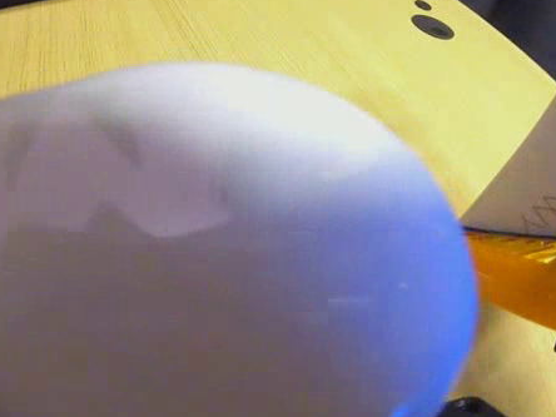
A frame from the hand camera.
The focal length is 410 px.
Input: Looking at this photo, is the point at (504,357) or the point at (481,180) farther from where the picture was taken?
(A) the point at (504,357)
(B) the point at (481,180)
Output: (B)
Input: Which one is deeper in the image, the point at (490,382) or the point at (60,75)?
(A) the point at (60,75)
(B) the point at (490,382)
Output: (A)
Input: What distance is the point at (477,351) from the camera at?
(A) 88in
(B) 41in
(C) 19in
(D) 9in
Output: (D)
Input: Please estimate how far the point at (504,357) lies from the point at (477,351). Roughly is fine.
Output: 1in
Input: dist the point at (481,180) to the point at (490,382)?
(A) 7in
(B) 5in
Output: (A)
